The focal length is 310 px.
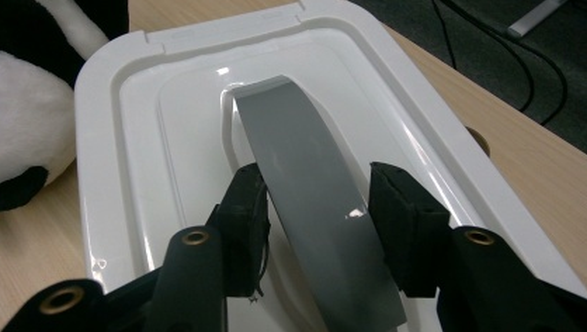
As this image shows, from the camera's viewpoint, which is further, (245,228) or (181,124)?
(181,124)

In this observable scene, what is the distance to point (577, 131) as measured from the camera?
1136 mm

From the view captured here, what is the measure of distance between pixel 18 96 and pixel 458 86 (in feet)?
1.30

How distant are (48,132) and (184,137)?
0.13m

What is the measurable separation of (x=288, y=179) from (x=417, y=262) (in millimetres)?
40

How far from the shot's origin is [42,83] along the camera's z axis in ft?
0.70

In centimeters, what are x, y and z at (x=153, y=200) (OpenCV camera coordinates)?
(-6.3, 1.6, 13.8)

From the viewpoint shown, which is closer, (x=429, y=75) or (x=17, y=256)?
(x=17, y=256)

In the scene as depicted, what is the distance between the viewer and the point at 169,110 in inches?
6.56

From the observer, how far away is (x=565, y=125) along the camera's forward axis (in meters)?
1.14

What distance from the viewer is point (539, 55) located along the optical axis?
1.30 metres

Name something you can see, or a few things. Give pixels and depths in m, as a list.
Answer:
- lid (136, 138): 0.158 m
- grey strap handle (305, 172): 0.090 m

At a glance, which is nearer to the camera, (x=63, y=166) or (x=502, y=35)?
(x=63, y=166)

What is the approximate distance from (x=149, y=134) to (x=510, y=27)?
1.69 meters

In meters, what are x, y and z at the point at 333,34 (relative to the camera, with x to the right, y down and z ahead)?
(0.025, -0.083, 0.192)

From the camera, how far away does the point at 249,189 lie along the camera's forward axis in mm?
83

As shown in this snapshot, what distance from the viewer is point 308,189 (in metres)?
0.09

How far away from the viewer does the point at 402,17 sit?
1.37m
